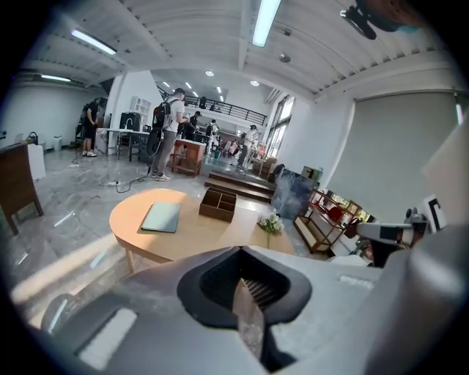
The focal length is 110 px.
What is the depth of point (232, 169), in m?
3.202
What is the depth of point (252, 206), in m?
1.939
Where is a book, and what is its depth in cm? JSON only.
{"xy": [161, 217], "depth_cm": 45.2}
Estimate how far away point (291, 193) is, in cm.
165.1
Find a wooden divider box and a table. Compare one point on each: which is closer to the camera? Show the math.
Wooden divider box: at (220, 203), depth: about 63.8 cm
Table: at (139, 219), depth: about 40.2 cm
Compare the depths: 40.2 < 63.8
Answer: table
